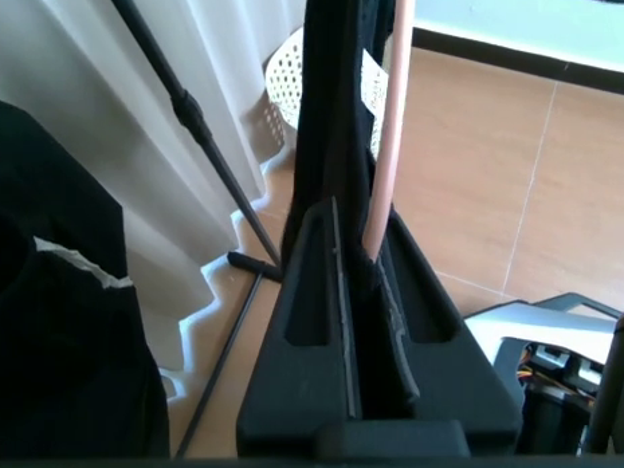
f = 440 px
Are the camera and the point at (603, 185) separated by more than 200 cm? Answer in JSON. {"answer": false}
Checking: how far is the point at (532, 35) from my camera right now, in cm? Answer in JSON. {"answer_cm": 140.3}
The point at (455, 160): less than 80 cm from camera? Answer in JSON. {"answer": false}
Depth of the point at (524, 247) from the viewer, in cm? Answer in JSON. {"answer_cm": 129.1}
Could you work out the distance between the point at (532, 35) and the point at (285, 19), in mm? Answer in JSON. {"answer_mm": 821}
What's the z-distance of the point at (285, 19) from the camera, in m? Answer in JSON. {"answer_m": 1.211}
